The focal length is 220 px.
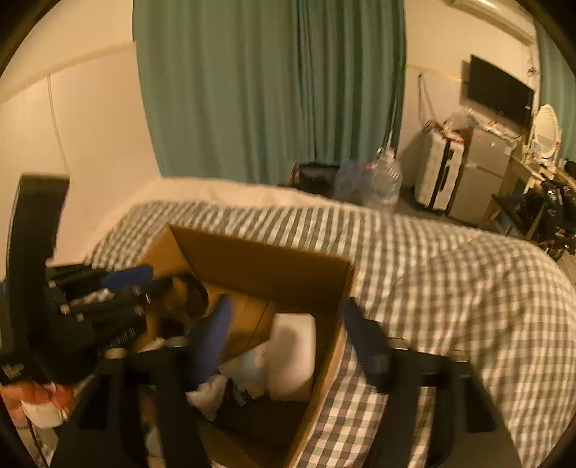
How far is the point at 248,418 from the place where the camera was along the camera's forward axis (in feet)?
0.59

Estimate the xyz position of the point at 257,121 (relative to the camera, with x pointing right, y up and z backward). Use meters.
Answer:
(-0.195, 0.794, -1.302)

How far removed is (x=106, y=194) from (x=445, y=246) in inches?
34.74

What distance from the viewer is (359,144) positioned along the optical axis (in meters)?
1.90

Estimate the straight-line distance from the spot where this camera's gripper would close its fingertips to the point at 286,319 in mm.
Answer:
49

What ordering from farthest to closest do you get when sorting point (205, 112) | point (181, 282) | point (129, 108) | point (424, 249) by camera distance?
1. point (205, 112)
2. point (129, 108)
3. point (424, 249)
4. point (181, 282)

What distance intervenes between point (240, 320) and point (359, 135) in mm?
2056

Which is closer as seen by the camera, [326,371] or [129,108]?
[326,371]

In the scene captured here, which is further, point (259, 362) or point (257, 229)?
point (257, 229)

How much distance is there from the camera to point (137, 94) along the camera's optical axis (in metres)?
0.51

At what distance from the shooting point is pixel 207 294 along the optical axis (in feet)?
0.89

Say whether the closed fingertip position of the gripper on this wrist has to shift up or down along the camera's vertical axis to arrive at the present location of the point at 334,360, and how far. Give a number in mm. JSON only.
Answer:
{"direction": "down", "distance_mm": 47}

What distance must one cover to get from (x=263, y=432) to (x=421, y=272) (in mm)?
274

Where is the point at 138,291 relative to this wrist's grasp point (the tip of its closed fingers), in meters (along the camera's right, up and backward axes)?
(-0.121, -0.003, -0.017)

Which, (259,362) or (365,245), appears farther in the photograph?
(365,245)

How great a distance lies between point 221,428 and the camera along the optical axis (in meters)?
0.17

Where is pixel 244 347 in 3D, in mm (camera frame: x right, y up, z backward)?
(-52, -128, -245)

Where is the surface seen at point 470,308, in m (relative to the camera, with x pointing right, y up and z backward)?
(0.216, -0.078, -0.188)

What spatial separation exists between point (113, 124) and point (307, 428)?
84.0cm

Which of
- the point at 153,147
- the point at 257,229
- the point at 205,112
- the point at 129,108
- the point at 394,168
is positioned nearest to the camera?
the point at 257,229

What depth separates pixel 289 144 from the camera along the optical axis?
1803 millimetres

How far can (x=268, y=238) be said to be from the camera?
1.129 feet

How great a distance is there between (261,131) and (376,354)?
1.55 meters

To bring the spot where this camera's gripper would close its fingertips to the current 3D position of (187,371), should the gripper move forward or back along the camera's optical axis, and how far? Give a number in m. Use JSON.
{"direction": "back", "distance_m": 0.058}

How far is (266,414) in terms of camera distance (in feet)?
0.60

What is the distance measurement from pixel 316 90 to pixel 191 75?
1.37 metres

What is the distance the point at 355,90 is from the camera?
1603 mm
